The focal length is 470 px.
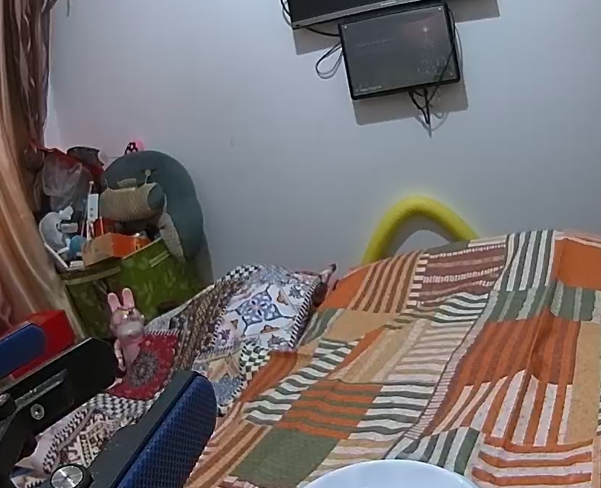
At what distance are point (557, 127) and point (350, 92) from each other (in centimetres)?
77.9

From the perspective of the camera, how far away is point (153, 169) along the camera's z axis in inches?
75.92

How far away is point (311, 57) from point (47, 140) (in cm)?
141.9

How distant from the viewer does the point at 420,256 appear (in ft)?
3.43

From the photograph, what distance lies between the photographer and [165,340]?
3.775 feet

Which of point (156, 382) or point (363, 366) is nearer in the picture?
point (363, 366)

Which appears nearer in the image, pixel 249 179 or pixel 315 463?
pixel 315 463

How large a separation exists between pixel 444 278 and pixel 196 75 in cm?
142.1

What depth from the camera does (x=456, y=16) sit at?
1479mm

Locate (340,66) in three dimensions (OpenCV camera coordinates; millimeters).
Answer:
(127, -659, 1676)

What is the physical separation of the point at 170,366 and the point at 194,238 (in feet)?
2.90

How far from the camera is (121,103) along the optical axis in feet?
6.63

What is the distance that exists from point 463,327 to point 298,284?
1.545 ft

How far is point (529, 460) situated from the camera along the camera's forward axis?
379 millimetres

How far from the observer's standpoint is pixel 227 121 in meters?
1.89

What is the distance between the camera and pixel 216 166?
1.96m

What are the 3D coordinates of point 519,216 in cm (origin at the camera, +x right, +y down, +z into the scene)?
(81.2, -10.6, 162.9)

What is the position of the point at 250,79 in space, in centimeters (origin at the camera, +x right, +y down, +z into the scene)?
(-21.7, -64.8, 180.2)

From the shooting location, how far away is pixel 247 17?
5.673ft

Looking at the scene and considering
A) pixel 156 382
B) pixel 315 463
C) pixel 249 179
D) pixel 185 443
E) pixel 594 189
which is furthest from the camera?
pixel 249 179

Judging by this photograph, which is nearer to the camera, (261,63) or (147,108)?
(261,63)

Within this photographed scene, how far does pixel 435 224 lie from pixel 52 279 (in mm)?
1562

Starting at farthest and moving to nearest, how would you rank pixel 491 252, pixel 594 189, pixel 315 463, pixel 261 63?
pixel 261 63, pixel 594 189, pixel 491 252, pixel 315 463
